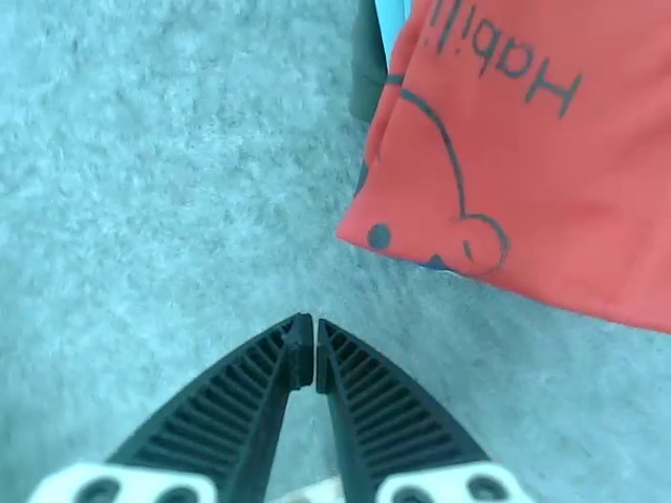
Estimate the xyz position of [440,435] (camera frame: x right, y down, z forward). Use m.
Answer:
(0.018, 0.034, 0.089)

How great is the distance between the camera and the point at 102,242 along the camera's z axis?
0.828 feet

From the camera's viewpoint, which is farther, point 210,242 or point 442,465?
point 210,242

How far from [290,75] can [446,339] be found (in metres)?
0.158

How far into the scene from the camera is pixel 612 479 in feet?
0.836

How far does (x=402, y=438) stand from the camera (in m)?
0.088

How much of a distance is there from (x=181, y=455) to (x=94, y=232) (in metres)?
0.204

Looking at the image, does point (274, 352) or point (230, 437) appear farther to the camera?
point (274, 352)

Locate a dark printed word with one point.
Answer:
[503,58]

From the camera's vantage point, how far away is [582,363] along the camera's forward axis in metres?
0.249

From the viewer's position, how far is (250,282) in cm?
25.2

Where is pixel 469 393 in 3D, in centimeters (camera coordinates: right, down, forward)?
(6.6, 7.5, 25.3)

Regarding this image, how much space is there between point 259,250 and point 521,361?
0.150 metres

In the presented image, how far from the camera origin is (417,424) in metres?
0.091

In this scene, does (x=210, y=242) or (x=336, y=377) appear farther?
(x=210, y=242)

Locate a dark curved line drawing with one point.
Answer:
(458,178)

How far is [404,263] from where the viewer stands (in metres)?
0.247

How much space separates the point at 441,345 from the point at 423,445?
16.9 cm

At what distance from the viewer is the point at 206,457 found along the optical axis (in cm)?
8.3
